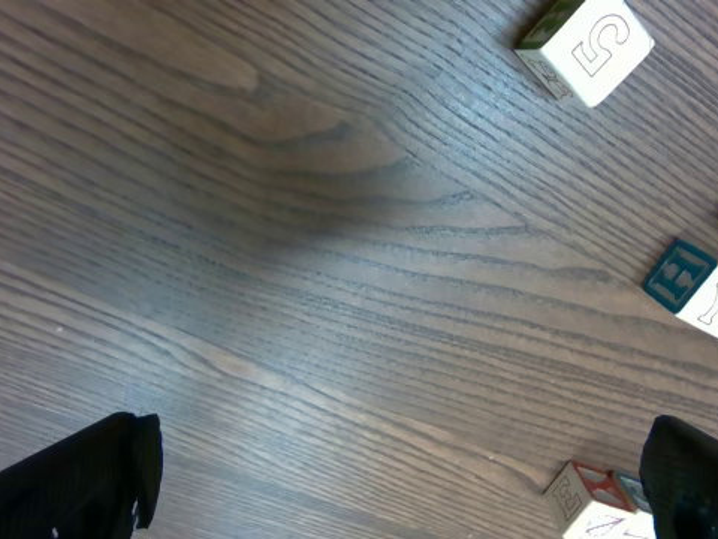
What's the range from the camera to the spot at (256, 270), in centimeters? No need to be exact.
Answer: Somewhere near 22 cm.
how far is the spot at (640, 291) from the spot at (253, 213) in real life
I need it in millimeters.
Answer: I get 192 mm.
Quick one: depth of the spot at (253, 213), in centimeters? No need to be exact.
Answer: About 21 cm.
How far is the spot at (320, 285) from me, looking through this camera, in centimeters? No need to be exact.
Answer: The spot at (320, 285) sits about 23 cm away.
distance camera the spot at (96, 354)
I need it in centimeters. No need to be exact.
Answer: Its depth is about 23 cm.
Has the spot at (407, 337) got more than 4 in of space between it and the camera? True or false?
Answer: True.
